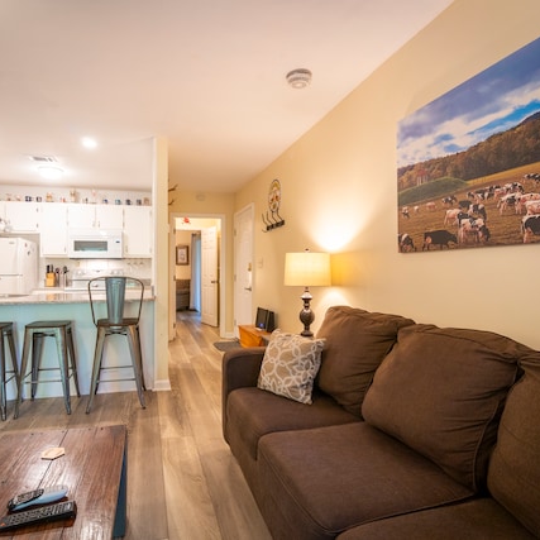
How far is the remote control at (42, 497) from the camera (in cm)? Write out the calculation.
Opposite edges: (7, 505), (68, 490)
Actual span across the line of sight ≈ 20.1 cm
Apparent span = √((68 - 7)² + (505 - 490)²) = 63 px
Focal length ≈ 350 px
Depth = focal length × actual span / apparent span = 350 × 20.1 / 63 = 111.7 cm
